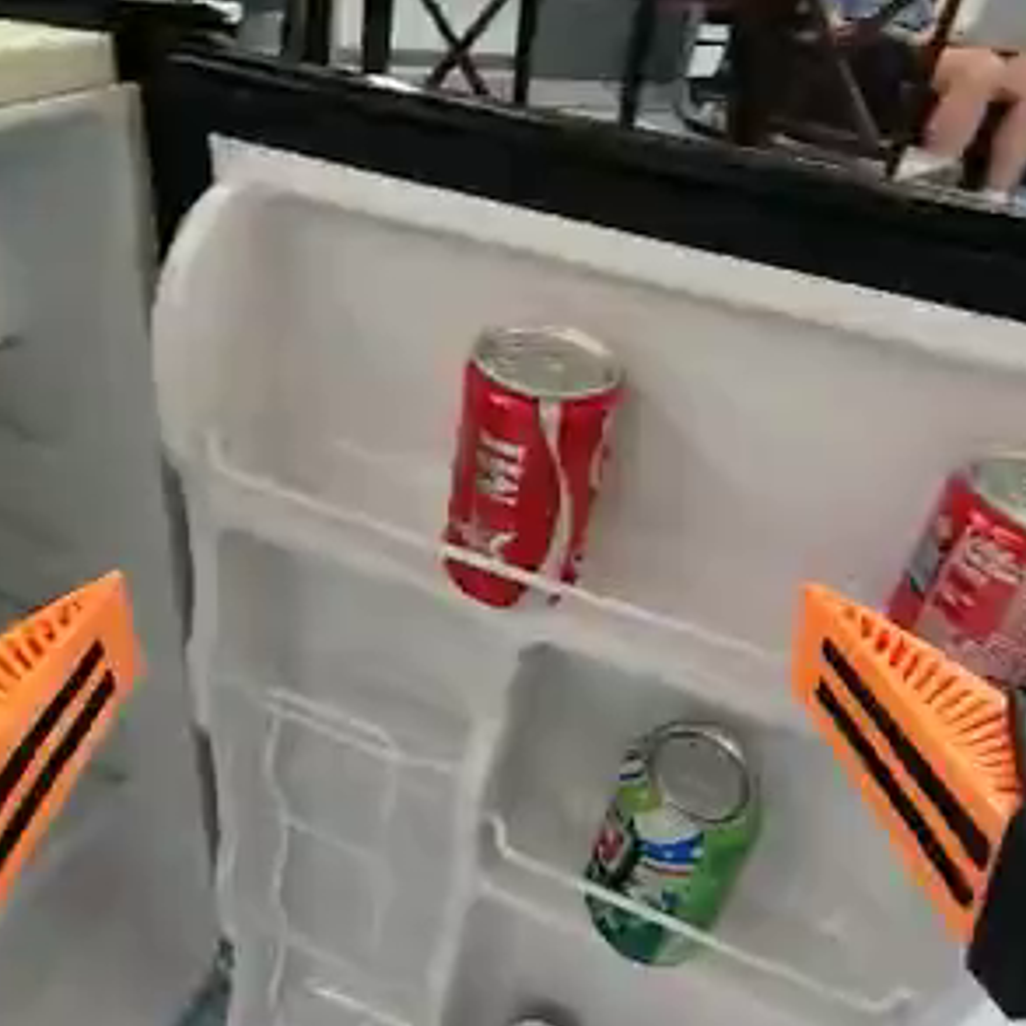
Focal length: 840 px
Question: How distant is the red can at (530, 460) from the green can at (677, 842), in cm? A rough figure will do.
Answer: 20 cm

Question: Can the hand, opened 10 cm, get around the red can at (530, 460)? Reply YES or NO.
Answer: YES

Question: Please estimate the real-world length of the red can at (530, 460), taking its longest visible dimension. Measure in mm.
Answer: 107 mm

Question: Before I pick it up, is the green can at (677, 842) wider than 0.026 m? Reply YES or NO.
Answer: YES

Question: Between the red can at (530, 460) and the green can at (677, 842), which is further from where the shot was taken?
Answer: the green can

